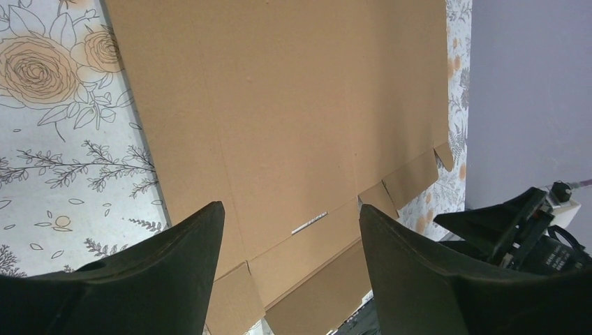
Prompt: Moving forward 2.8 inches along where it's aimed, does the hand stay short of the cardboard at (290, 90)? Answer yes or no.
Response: Yes

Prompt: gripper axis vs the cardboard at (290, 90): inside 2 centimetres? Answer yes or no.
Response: No

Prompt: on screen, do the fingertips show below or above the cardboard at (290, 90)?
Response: Below

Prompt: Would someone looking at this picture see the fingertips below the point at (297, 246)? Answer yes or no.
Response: No

